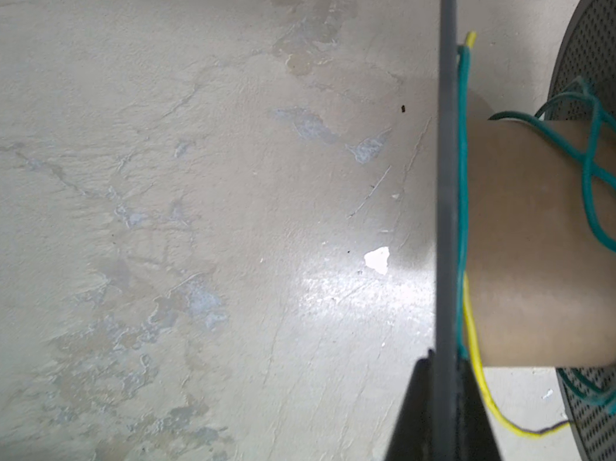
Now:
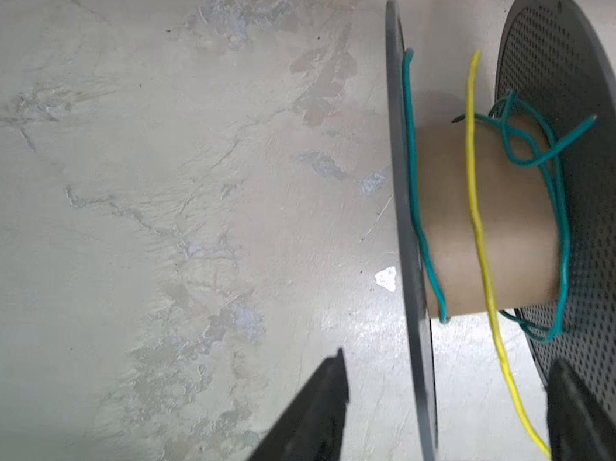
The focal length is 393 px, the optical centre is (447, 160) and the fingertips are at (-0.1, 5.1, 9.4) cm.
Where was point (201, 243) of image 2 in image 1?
[148, 210]
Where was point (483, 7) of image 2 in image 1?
out of view
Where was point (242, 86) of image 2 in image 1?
[207, 15]
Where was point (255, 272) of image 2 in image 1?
[218, 248]
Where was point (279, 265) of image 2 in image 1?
[248, 240]
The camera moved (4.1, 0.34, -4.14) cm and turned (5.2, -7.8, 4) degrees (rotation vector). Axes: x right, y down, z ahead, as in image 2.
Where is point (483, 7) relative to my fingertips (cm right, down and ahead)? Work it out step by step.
Match in image 1: out of view, so can't triangulate
Depth by eye ≈ 29.7 cm
Right of the camera ≈ 2.7 cm
Down from the camera ≈ -10.8 cm
Offset = (right, down, depth) - fingertips = (2.7, -10.8, 29.7) - (-0.1, 5.1, 9.4) = (2.8, -15.9, 20.3) cm
Between the fingers? no
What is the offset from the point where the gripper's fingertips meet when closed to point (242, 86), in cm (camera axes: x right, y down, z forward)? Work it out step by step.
Match in image 1: (207, 15)
Lens distortion: small
Corrected for the turn = (207, 15) rotated by (-5.2, 7.8, -4) degrees = (273, 76)
Parallax in x = 273 - 242 = 31 px
Pixels from centre = 273 - 447 = -174 px
Depth = (focal length × move right - pixels from centre × move ahead) / parallax = (393 × 4.1 - (-174) × (-4.14)) / 31 = (1611.3 - 720.36) / 31 = 890.94 / 31 = 28.7 cm
Right of the camera ≈ -14.9 cm
Down from the camera ≈ -5.0 cm
Offset = (right, down, depth) - fingertips = (-14.9, -5.0, 28.7) - (-0.1, 5.1, 9.4) = (-14.8, -10.1, 19.3) cm
Between the fingers? no
